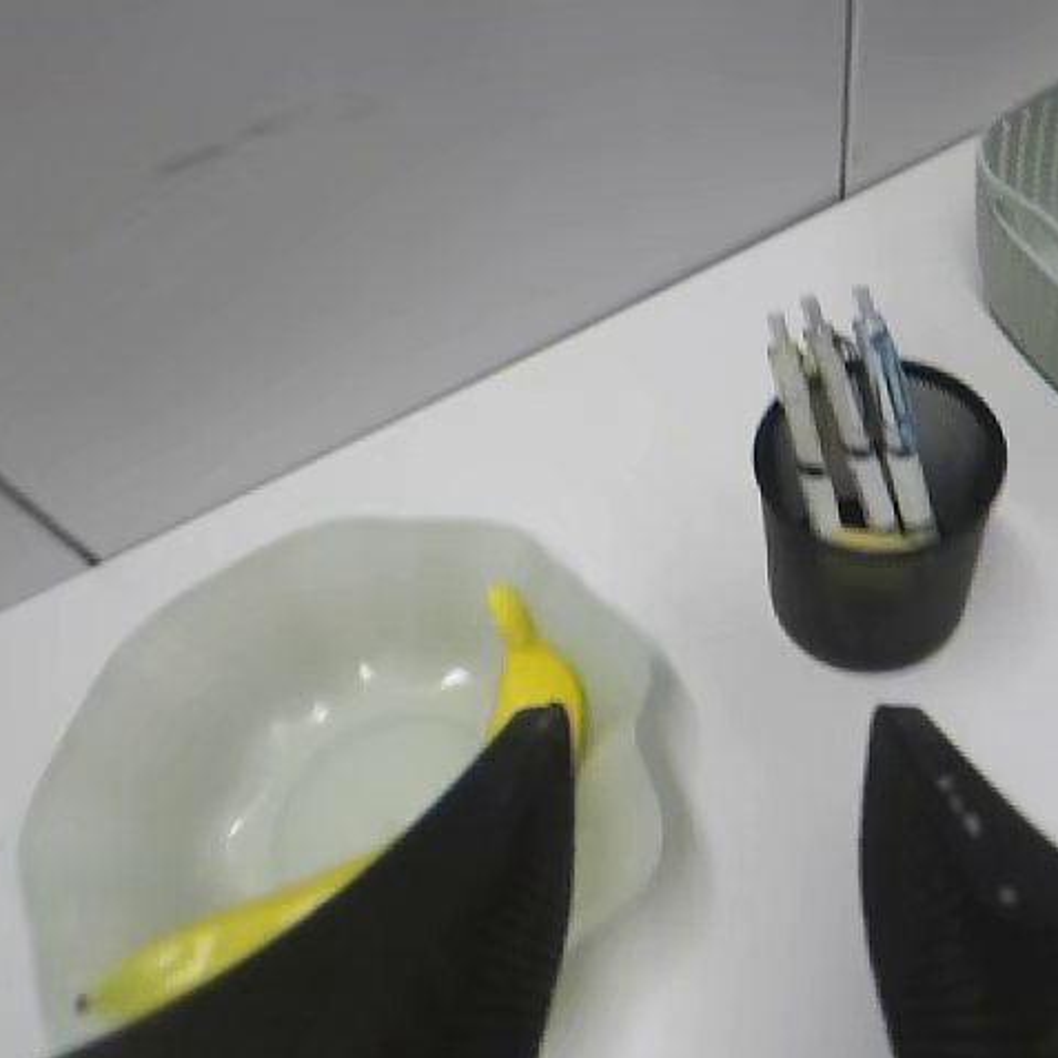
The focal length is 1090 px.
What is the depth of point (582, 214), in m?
0.472
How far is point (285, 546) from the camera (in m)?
0.413
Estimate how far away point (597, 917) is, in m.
0.343
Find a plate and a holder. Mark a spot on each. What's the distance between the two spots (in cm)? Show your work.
Plate: at (269, 644), depth ≈ 41.2 cm
Holder: at (879, 557), depth ≈ 33.1 cm
Offset in the image plane ≈ 21.9 cm
Depth offset = 41.2 - 33.1 = 8.1 cm
Straight-line distance = √(offset in the image plane² + depth offset²) = √(21.9² + 8.1²) = 23.3 cm
